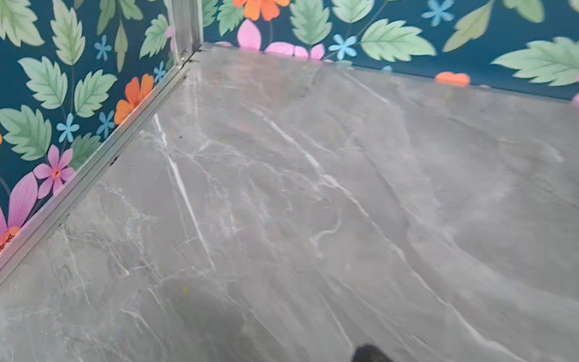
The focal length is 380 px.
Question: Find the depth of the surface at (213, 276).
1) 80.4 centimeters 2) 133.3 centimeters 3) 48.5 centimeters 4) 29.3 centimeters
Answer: 4

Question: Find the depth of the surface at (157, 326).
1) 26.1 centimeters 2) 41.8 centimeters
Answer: 1

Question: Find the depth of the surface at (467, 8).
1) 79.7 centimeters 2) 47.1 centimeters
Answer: 2

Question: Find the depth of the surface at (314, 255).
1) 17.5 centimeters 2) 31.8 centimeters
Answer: 2

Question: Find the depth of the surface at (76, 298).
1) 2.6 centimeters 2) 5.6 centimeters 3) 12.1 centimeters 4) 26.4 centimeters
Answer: 4

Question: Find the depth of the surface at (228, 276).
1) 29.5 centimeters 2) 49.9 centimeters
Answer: 1

